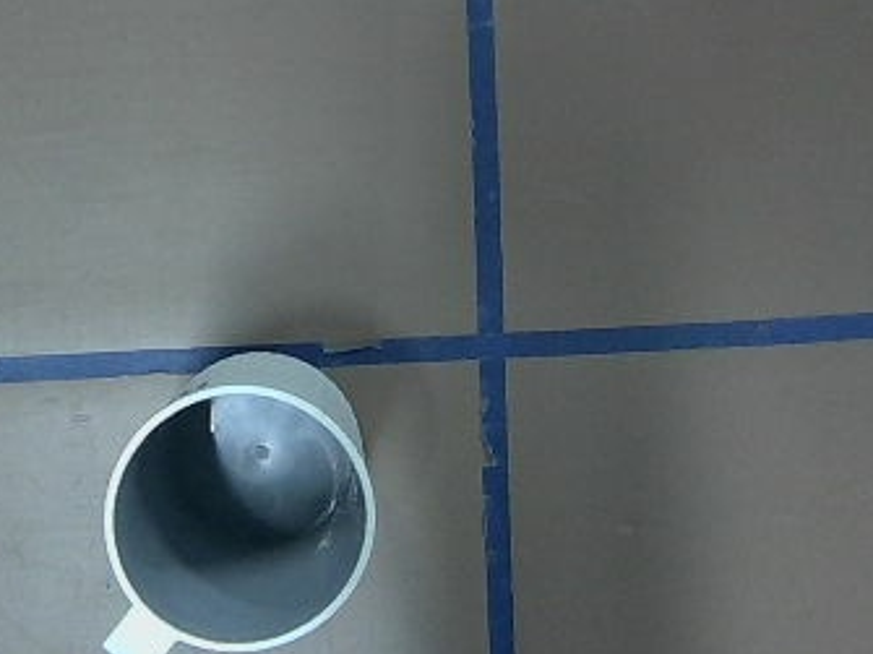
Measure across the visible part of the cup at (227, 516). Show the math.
Actual size ≈ 8.5 cm
Edge pixels: (197, 380), (257, 649)
Size in the image = √((257 - 197)² + (649 - 380)²) = 276 px
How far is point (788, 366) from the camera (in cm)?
45.7
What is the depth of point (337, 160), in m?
0.454
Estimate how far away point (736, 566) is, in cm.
46.3
